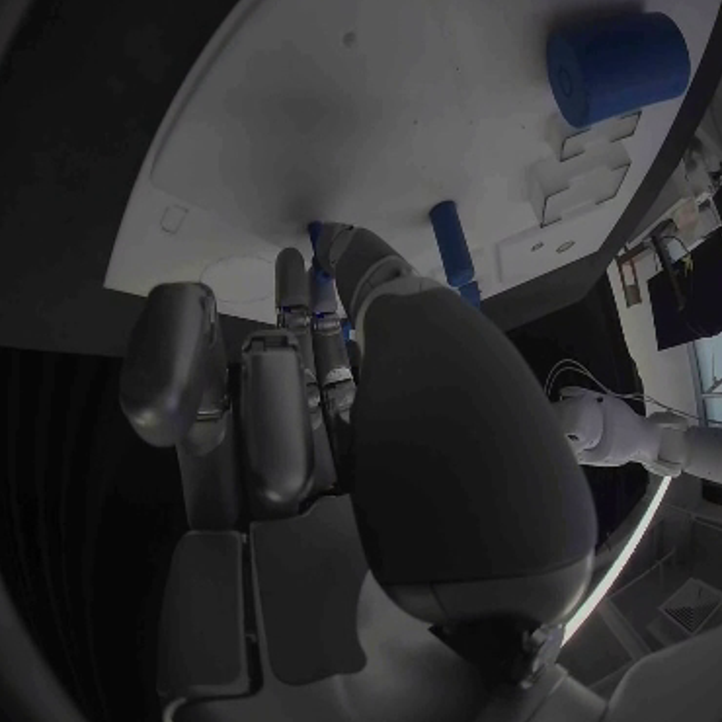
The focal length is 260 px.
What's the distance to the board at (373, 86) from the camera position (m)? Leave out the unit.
0.069
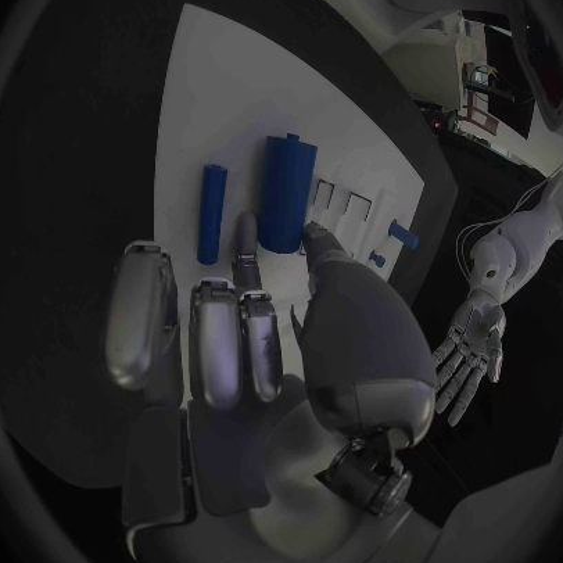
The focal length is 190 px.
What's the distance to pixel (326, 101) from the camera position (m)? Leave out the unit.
0.114
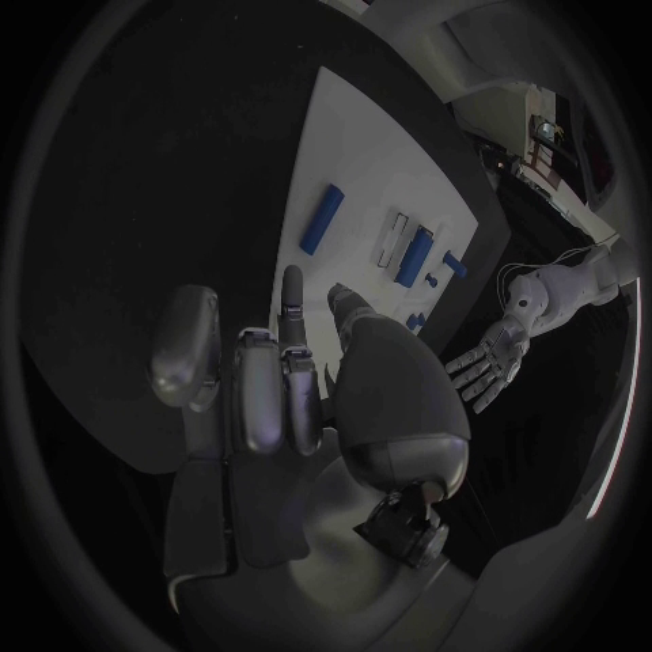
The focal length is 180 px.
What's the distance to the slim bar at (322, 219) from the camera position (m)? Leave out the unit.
0.146
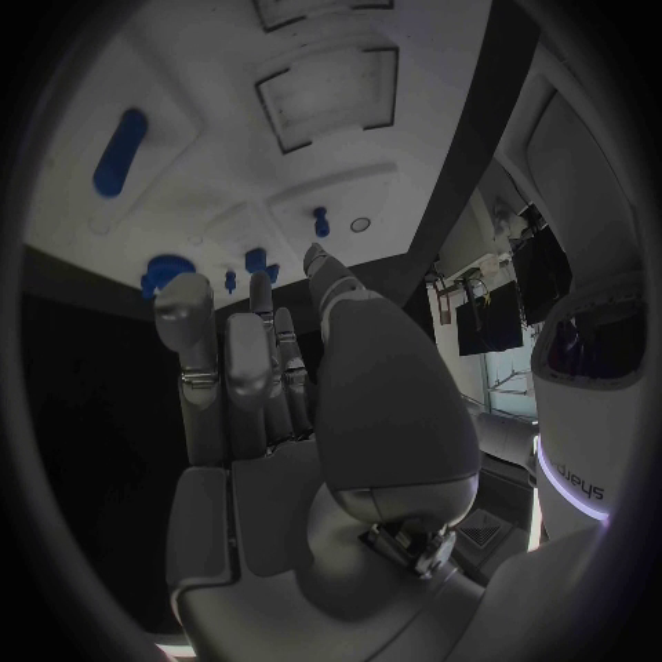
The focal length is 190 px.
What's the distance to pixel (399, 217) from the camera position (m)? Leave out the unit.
0.185
